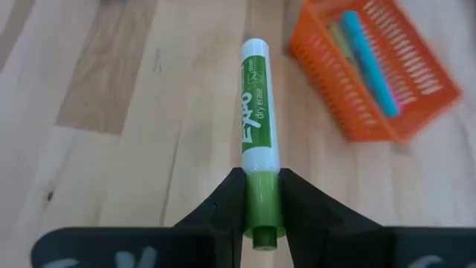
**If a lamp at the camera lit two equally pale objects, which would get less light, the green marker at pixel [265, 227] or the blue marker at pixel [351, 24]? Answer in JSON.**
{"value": "the blue marker"}

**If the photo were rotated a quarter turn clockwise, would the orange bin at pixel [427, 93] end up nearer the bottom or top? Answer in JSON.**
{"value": "bottom"}

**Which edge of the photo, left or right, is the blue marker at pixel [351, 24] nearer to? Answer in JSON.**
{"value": "right"}

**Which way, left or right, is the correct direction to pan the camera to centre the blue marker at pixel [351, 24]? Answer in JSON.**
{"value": "right"}

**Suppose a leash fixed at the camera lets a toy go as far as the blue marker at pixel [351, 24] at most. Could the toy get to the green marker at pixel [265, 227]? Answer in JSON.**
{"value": "yes"}

